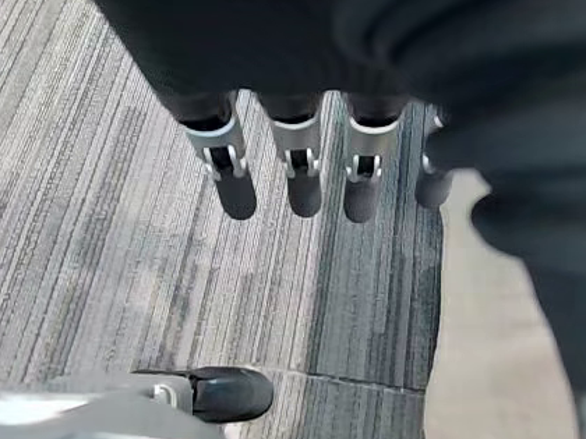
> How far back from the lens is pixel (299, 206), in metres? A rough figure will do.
0.20
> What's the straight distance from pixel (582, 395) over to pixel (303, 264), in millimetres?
544
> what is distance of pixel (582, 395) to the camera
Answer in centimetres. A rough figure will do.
7
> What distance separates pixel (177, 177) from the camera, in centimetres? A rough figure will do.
66
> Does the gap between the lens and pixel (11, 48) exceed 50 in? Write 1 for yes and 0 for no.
0
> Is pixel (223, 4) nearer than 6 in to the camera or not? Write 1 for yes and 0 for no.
1
